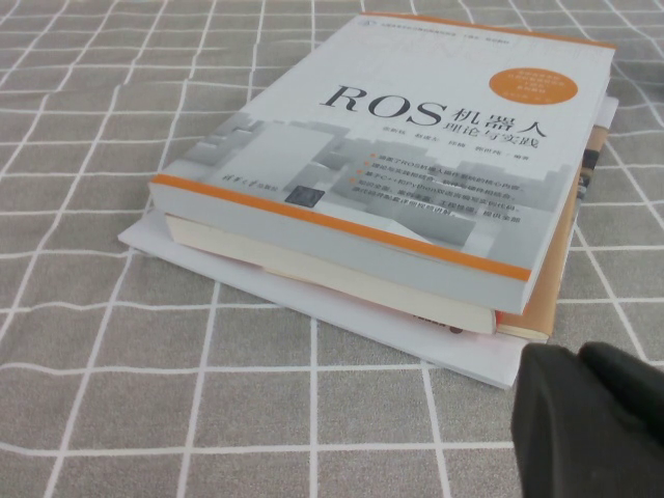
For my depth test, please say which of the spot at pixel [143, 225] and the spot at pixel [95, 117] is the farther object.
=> the spot at pixel [95, 117]
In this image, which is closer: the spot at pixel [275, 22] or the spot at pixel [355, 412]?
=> the spot at pixel [355, 412]
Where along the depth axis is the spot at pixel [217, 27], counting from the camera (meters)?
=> 0.567 m
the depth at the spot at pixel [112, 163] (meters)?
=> 0.404 m
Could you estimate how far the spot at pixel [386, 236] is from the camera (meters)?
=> 0.255 m
